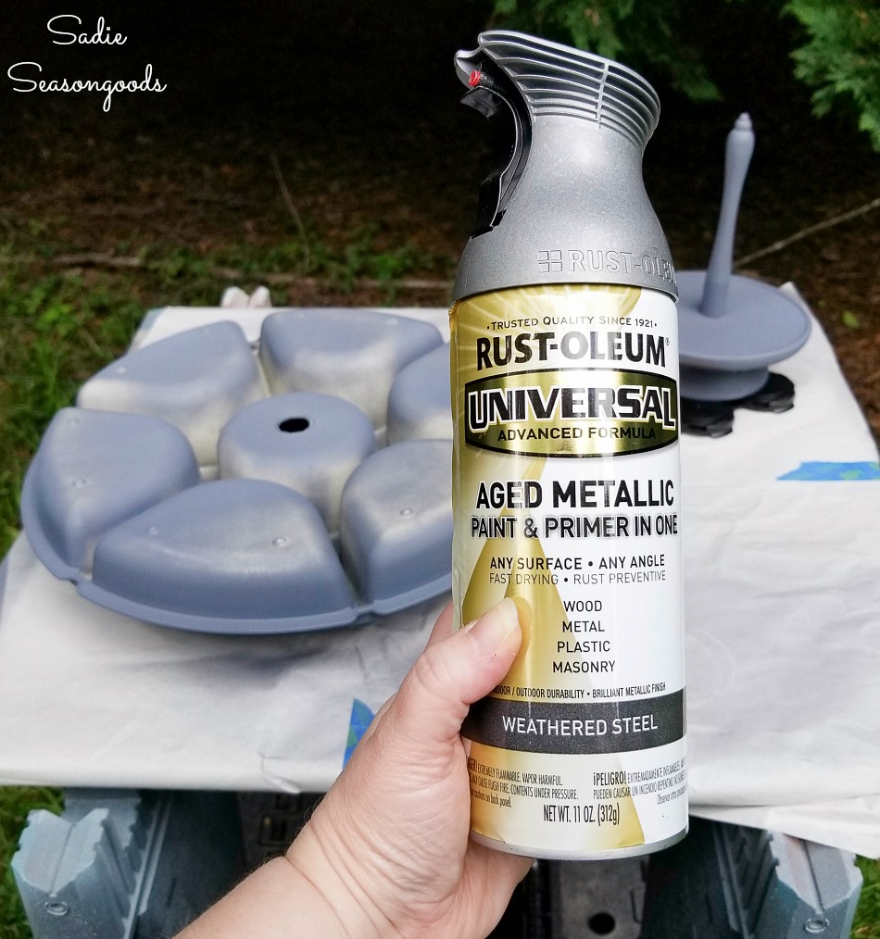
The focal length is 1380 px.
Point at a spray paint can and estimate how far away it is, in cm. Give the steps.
Position in the image: (568, 459)
Edges: (551, 43), (585, 854)
Size in pixels = sqrt((585 - 551)**2 + (854 - 43)**2) = 812 px
Real size ~ 23.8 cm
Depth = focal length * real size / size in pixels = 1380 * 23.8 / 812 = 40.4 cm
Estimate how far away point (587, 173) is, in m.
0.41
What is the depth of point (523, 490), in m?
0.40
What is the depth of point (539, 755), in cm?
40.2
